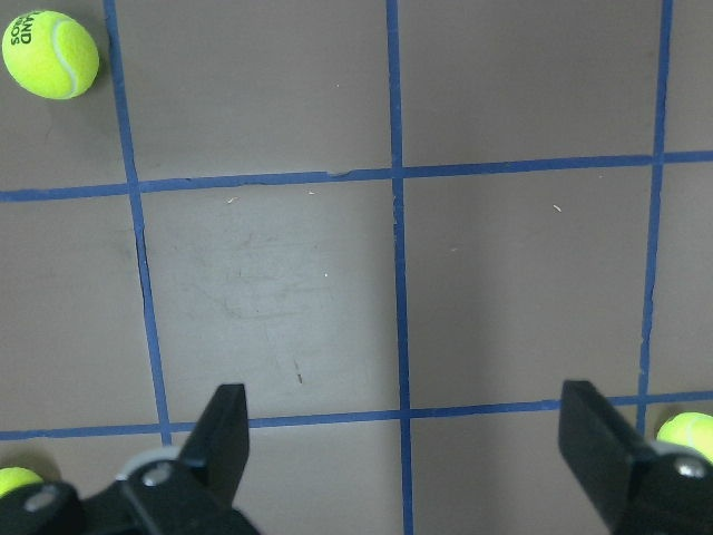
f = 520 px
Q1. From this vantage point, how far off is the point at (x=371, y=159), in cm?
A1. 47.1 cm

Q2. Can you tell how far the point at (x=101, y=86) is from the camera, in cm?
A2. 45.3 cm

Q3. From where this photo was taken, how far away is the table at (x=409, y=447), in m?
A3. 0.532 m

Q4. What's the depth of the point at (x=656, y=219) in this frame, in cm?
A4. 48.8 cm

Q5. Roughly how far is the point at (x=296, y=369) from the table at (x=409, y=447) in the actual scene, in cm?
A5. 14.1 cm

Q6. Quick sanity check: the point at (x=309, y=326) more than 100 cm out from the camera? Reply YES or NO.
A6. NO

